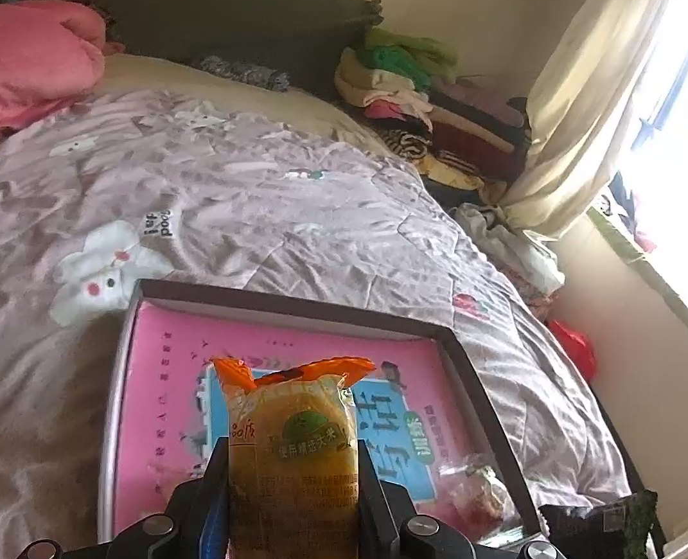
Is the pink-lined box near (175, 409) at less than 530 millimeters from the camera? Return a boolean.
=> True
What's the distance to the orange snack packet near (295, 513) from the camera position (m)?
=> 0.080 meters.
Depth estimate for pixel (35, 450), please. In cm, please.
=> 16.1 centimeters.
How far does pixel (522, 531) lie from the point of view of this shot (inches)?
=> 9.3 inches.
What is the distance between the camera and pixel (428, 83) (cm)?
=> 165.6 centimeters.
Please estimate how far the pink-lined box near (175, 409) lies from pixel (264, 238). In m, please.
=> 0.267 meters.
